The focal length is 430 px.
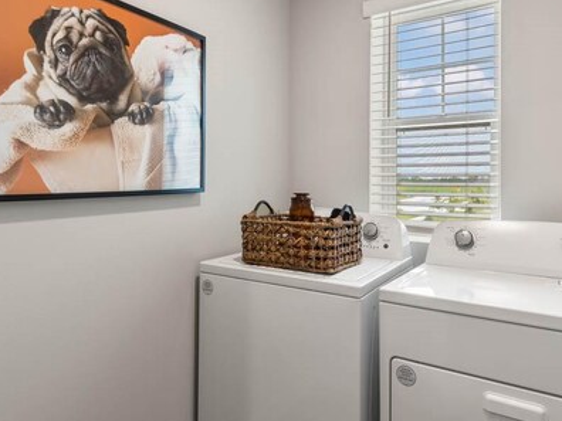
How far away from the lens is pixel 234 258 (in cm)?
172

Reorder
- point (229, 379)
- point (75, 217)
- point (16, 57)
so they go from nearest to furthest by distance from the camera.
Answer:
point (16, 57) → point (75, 217) → point (229, 379)

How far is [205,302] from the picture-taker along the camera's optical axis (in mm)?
1638

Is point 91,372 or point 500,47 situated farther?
point 500,47

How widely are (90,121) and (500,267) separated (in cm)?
143

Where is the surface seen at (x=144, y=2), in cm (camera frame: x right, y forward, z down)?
(-46, 145, -70)

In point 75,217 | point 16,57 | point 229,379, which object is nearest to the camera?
point 16,57

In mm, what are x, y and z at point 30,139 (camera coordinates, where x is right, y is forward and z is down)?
(-658, 1129, -186)

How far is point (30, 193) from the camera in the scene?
1.14m

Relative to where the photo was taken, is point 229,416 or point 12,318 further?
point 229,416

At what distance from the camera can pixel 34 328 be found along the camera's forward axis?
46.7 inches

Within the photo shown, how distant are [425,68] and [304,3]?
739 mm

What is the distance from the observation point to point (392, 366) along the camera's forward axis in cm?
125

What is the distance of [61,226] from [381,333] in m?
0.98

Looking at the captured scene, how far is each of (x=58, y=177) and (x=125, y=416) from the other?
819 mm

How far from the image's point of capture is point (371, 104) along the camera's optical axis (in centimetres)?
204

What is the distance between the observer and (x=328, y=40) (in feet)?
7.03

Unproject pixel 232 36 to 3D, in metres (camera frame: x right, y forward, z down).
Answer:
(-0.21, 1.85, -0.75)

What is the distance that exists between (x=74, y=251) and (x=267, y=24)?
1409mm

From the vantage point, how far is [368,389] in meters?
1.33

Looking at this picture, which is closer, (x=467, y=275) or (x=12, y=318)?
(x=12, y=318)

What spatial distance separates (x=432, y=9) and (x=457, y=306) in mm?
1370

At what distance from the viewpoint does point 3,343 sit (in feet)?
3.67
